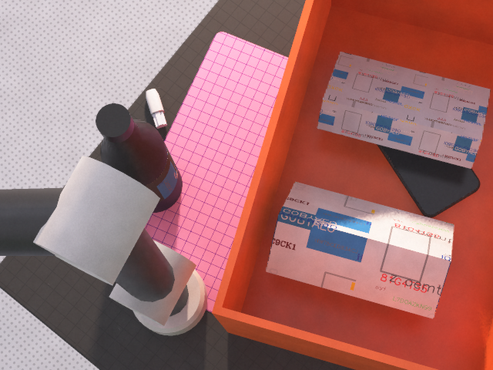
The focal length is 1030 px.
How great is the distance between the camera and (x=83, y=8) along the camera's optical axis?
2140 mm

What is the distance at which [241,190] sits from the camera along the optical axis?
3.565 ft

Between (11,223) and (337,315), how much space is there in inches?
18.78

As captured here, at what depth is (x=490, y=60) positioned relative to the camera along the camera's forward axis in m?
1.100

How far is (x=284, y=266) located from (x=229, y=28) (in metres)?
0.296

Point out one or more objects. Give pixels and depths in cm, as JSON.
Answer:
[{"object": "plug", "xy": [155, 108], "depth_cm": 110.0}]

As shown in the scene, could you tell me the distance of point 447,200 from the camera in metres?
1.059

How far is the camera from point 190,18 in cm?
211.9

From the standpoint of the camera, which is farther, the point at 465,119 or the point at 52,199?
the point at 465,119

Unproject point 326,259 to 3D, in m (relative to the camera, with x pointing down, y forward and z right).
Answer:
(0.070, 0.972, 0.075)

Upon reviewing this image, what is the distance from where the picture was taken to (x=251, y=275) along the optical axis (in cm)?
106.0

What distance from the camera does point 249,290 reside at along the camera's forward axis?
1058mm

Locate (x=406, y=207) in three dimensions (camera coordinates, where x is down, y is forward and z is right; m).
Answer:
(0.024, 1.068, 0.166)

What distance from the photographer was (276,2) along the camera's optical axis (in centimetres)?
113.6

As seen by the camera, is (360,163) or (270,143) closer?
(270,143)

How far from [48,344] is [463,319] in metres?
1.128

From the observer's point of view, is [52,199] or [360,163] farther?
[360,163]

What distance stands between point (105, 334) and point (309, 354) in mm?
212
